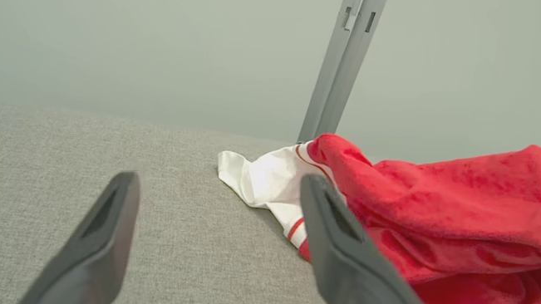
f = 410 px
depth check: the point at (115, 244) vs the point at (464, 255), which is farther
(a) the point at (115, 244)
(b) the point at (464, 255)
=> b
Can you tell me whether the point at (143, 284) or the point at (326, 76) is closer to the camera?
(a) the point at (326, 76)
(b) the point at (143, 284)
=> b
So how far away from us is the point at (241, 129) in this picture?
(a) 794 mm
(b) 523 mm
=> a
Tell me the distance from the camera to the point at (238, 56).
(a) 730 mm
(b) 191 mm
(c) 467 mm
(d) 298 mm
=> a
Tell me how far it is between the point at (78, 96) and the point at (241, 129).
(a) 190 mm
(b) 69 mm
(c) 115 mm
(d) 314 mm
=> d
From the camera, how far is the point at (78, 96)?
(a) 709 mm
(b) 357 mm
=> a
